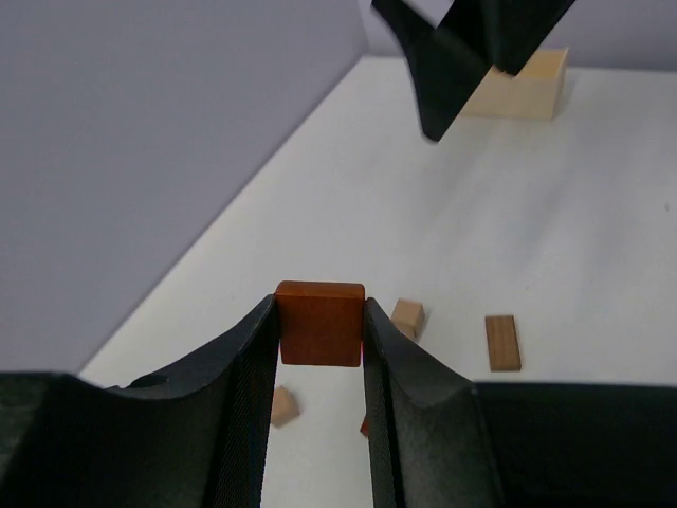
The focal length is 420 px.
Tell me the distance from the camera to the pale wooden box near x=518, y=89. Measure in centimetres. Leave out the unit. 61.9
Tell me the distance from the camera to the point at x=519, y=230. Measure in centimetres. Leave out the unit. 54.1
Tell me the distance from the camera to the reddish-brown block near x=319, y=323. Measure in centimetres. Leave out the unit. 14.5
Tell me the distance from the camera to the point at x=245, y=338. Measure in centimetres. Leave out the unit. 10.3
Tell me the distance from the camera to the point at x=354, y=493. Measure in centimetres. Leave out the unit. 41.1
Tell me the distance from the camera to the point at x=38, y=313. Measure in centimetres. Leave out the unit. 53.3
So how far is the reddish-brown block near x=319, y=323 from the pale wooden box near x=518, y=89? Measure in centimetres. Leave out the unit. 61.5
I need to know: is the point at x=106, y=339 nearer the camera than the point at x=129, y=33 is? No
